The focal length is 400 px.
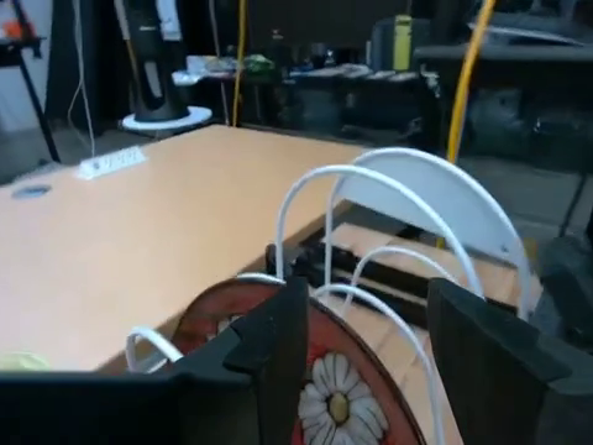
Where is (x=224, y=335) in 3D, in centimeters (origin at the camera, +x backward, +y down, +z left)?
(-7.2, 2.0, 1.3)

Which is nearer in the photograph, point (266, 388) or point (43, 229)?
point (266, 388)

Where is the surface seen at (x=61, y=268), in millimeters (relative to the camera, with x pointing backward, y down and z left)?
(-635, 72, 362)

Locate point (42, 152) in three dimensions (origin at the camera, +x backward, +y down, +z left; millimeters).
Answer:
(-3479, -588, 2133)

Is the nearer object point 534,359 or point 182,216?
point 534,359

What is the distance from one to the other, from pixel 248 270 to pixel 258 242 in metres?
0.07

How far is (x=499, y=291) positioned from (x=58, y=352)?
545 mm

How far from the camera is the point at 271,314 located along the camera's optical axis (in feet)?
0.26

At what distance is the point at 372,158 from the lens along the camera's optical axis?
32.4 cm

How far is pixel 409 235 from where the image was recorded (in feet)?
2.21

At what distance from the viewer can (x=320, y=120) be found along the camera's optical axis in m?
2.77

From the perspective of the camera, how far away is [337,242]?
661 millimetres

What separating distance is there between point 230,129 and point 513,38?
964 mm

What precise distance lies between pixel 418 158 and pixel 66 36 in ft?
13.23

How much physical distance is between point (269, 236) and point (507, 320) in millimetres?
623

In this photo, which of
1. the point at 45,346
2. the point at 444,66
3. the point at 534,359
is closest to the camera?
the point at 534,359

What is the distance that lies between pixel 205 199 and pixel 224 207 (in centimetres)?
6.2

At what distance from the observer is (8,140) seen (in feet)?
11.35

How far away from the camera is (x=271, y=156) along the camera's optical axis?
3.669 ft

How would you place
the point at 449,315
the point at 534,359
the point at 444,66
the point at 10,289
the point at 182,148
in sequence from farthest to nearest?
1. the point at 182,148
2. the point at 444,66
3. the point at 10,289
4. the point at 449,315
5. the point at 534,359

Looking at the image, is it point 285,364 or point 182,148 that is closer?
point 285,364

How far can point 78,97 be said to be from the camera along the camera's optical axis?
142.86 inches

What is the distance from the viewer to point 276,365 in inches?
2.68
